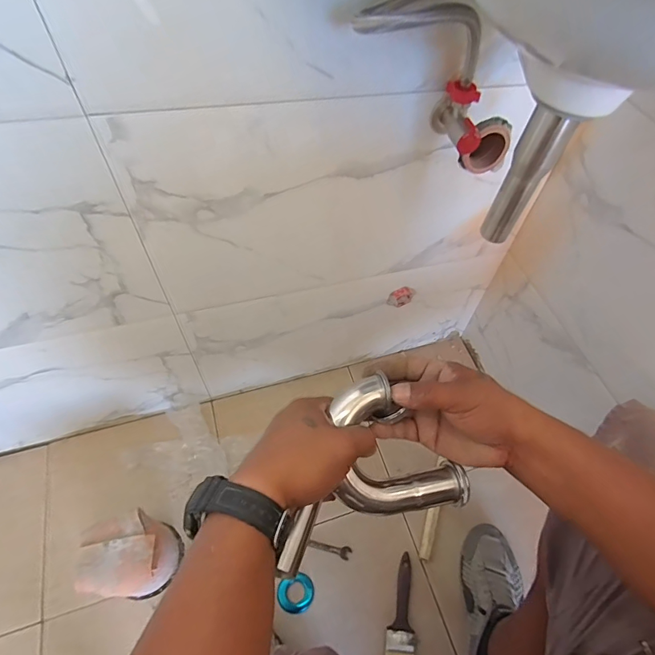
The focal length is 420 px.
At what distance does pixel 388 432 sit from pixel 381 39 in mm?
377

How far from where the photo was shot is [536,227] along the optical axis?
683 millimetres

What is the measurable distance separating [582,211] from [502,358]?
0.351 meters

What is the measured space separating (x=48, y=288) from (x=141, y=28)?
0.328 meters

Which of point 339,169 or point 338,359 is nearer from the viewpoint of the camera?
point 339,169

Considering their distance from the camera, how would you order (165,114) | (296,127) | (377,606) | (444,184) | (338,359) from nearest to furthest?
(165,114), (296,127), (444,184), (377,606), (338,359)

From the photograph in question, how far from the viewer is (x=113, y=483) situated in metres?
0.791

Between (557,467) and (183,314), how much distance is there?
0.541 m

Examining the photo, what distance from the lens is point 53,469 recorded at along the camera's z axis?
31.67 inches

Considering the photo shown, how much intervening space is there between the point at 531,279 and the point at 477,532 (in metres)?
0.467

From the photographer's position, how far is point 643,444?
0.449m

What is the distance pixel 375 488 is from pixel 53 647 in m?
0.653

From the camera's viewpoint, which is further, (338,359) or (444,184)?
(338,359)

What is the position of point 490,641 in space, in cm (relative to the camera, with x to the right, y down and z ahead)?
(23.8, 45.7, 57.5)

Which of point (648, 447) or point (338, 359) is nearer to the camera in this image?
point (648, 447)

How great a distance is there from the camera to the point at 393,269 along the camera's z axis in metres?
0.724

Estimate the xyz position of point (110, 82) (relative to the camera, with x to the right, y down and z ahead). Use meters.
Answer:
(-0.188, -0.213, 0.388)

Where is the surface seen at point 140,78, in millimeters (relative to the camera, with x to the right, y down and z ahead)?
(-164, -220, 391)

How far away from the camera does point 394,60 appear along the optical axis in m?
0.434

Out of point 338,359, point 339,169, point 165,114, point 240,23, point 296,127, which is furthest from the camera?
point 338,359

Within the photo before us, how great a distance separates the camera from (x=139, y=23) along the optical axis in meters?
0.362

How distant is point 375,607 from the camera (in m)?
0.689

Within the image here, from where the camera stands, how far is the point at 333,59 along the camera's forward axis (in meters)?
0.415
